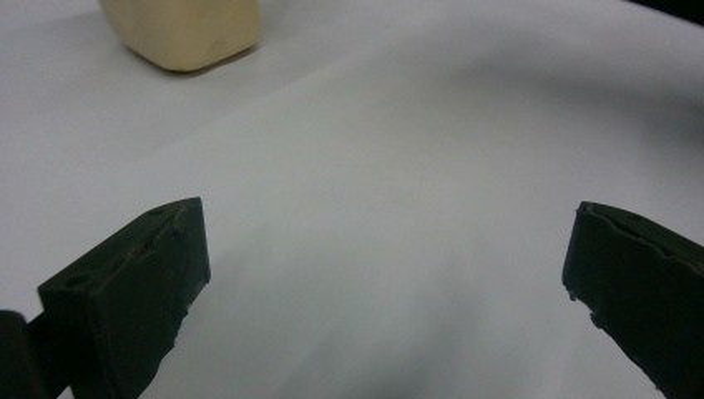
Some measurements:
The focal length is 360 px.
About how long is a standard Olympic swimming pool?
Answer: An Olympic swimming pool is 50 metres long.
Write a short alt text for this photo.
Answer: Two dark gripper jaws are open over a pale surface, with part of a tan object at the top left.
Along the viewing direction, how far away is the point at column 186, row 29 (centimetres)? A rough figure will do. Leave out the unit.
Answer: 22
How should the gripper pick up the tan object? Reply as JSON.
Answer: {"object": "tan object", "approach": "move toward it with the jaws open", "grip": "close gently on opposite sides", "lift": "slowly, straight up"}
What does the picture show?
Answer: It shows a close view of a plain whitish surface between two dark, rough-edged gripper fingers, with the rounded bottom of a beige object near the top edge.
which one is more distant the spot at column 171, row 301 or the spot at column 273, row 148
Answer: spot at column 273, row 148
